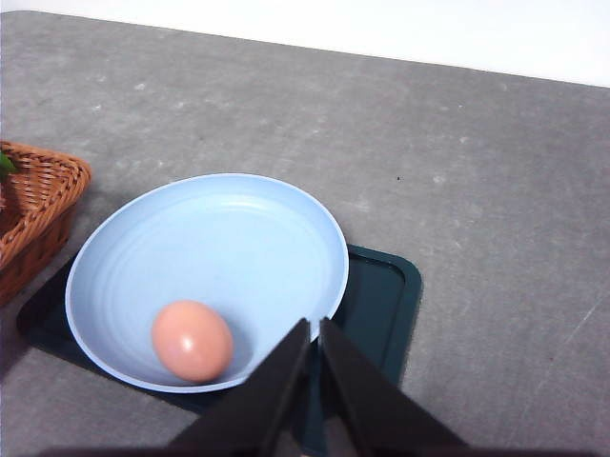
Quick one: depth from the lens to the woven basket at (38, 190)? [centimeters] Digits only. 37.4
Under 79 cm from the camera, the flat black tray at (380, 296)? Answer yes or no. yes
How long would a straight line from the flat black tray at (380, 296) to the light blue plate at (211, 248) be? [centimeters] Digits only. 14.3
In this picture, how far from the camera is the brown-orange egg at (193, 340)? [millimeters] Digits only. 254
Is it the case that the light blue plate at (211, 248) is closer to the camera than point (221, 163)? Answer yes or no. yes
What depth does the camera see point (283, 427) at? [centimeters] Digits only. 7.1
